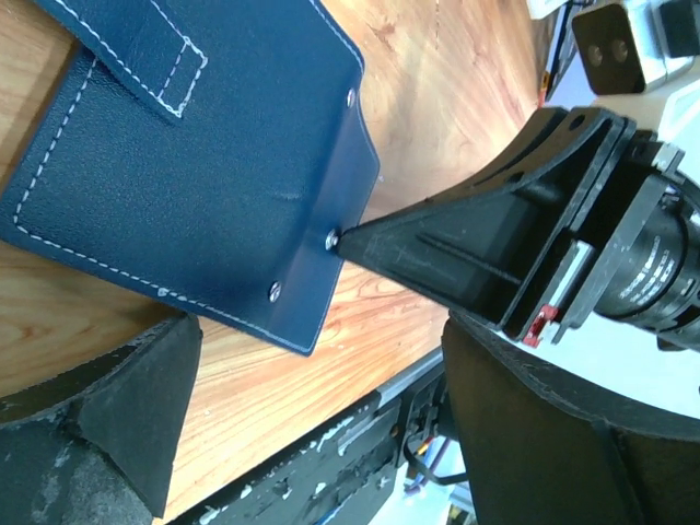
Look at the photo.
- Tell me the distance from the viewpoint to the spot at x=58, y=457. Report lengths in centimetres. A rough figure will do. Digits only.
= 7
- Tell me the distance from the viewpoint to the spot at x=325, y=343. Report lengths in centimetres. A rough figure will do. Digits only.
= 24
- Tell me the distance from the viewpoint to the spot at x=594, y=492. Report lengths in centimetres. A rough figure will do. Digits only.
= 7
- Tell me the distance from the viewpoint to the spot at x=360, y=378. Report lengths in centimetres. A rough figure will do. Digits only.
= 30
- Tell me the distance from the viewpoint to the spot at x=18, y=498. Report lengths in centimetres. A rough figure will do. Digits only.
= 6
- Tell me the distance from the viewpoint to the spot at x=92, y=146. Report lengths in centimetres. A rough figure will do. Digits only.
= 10
